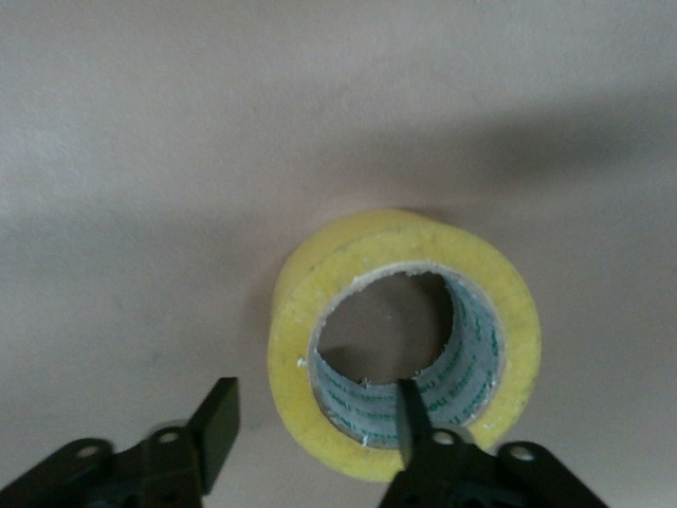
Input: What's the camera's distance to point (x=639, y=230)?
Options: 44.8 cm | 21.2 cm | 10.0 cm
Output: 21.2 cm
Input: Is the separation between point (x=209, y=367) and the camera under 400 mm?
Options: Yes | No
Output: Yes
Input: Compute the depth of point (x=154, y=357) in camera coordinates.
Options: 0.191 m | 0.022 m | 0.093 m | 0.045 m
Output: 0.191 m
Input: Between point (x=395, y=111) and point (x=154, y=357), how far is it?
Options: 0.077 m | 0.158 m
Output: 0.158 m
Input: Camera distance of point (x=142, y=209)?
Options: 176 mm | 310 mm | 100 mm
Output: 176 mm
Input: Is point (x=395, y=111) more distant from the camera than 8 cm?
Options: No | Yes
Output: Yes
